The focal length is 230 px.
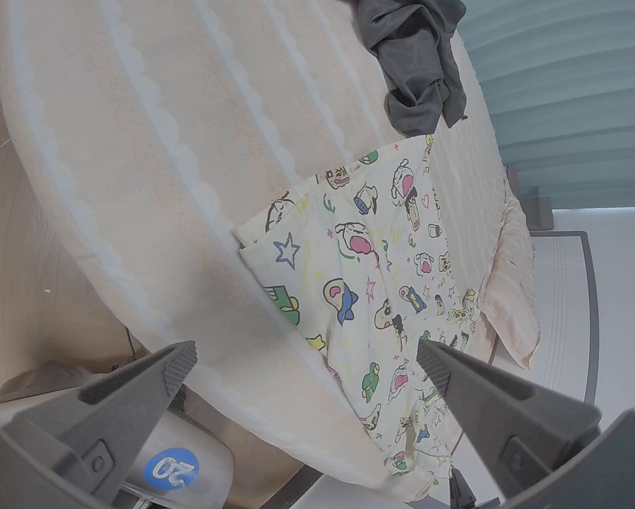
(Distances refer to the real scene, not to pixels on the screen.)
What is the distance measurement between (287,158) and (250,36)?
12.4 cm

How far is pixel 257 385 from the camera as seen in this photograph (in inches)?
7.22

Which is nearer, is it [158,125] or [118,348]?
[158,125]

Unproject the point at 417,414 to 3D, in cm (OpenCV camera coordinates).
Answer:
(18.3, 29.3, 36.8)

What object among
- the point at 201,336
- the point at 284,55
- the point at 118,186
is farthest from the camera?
the point at 284,55

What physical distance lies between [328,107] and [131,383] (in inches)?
10.20

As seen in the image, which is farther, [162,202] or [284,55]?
[284,55]

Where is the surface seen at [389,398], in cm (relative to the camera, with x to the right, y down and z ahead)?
(10.3, 20.6, 30.1)

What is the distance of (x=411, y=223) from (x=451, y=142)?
0.969 feet

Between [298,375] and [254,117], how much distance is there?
22.9 cm

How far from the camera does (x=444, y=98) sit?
369mm

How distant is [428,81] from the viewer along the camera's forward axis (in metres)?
0.267

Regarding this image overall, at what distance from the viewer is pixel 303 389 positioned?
213 mm

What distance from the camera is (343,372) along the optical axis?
0.224 meters

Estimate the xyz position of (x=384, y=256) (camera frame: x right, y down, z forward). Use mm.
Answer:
(80, 3, 275)

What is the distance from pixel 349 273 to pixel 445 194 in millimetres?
310

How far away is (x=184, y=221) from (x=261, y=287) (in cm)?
7.5

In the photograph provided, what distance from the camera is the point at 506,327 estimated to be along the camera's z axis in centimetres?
65.8

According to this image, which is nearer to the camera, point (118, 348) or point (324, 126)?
point (324, 126)

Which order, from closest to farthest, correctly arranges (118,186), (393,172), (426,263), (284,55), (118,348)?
(118,186)
(284,55)
(393,172)
(426,263)
(118,348)

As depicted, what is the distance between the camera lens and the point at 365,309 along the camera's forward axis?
9.47 inches

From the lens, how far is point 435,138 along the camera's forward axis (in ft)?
1.265

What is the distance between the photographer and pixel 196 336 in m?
0.151
